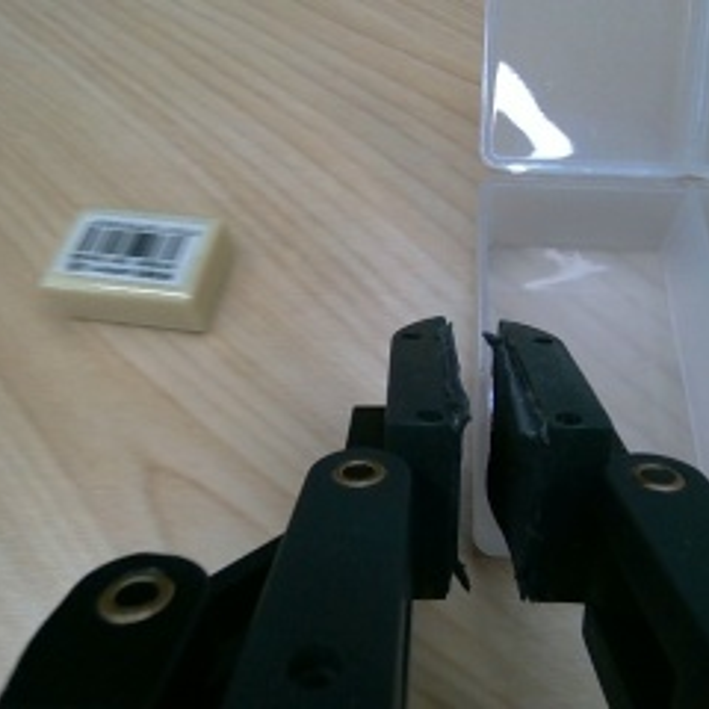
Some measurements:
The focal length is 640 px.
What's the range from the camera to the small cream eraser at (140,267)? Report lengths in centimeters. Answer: 12.7 centimeters.
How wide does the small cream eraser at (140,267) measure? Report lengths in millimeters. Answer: 23 millimeters.
